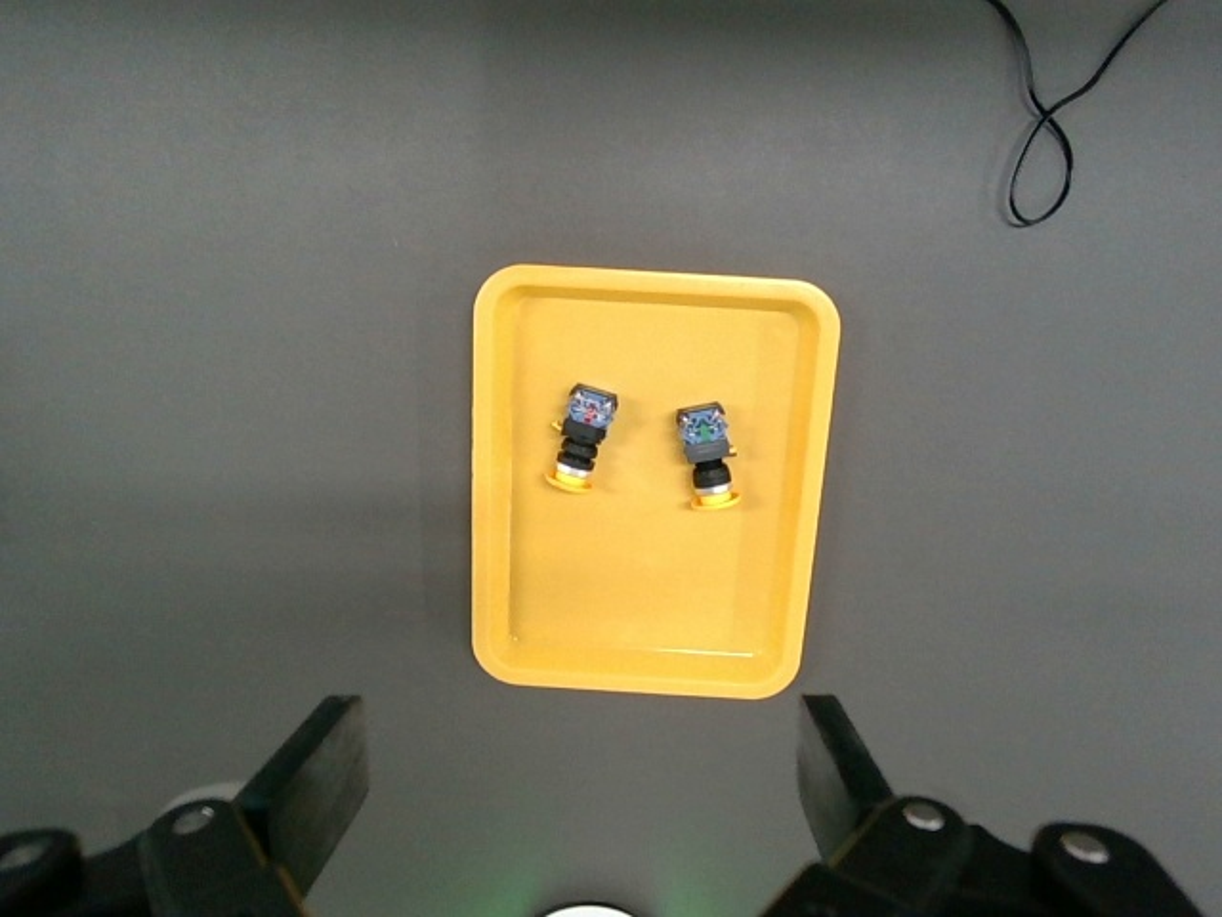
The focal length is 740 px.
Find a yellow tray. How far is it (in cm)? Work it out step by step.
Location: (613, 587)
Edges: (635, 689), (659, 274)
Apparent size = √((659 − 635)² + (689 − 274)²) = 416 px
Physical size ≈ 33.1 cm
Depth = focal length × physical size / apparent size = 740 × 33.1 / 416 = 58.9 cm
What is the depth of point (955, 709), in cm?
62.5
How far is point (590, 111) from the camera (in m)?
0.526
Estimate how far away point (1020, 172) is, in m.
0.524
